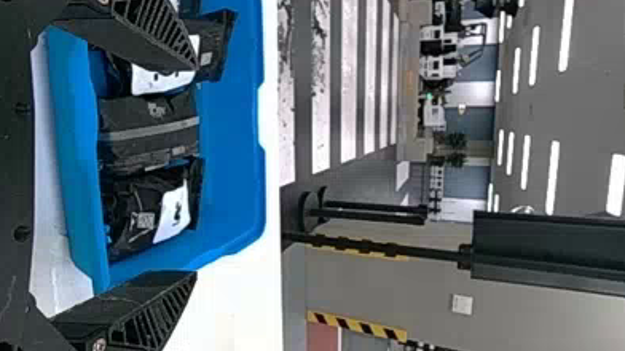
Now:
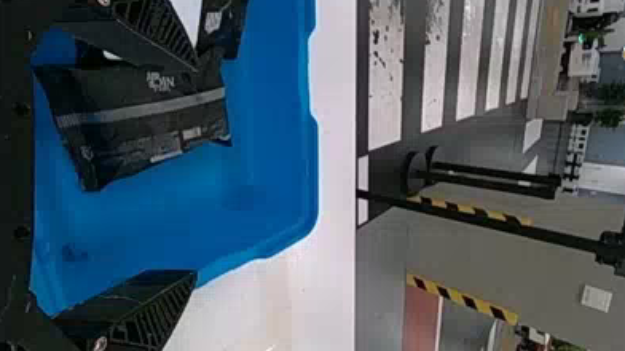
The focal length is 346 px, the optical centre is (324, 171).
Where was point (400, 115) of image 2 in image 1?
[294, 158]
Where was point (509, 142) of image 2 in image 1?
[385, 182]
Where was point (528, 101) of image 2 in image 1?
[397, 146]
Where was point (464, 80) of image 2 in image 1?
[345, 127]
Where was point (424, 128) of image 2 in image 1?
[315, 170]
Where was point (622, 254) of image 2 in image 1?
[473, 259]
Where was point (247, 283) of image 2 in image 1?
[202, 290]
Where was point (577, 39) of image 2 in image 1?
[427, 96]
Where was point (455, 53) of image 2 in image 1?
[336, 104]
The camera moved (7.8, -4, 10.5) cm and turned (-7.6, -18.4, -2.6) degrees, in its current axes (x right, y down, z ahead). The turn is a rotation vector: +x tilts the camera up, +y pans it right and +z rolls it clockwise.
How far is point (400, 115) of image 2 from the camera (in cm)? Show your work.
In image 1: (294, 158)
Lens distortion: small
With the camera's turn undone = (294, 158) rotated by (7.6, 18.4, 2.6) degrees = (409, 111)
Parallax in x = 409 − 400 = 9 px, too small to triangulate
Estimated depth ≈ 226.6 cm
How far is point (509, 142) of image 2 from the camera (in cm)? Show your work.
In image 1: (385, 182)
Lens distortion: small
With the camera's turn undone = (385, 182) rotated by (7.6, 18.4, 2.6) degrees = (512, 140)
Parallax in x = 512 − 509 = 3 px, too small to triangulate
Estimated depth ≈ 496.6 cm
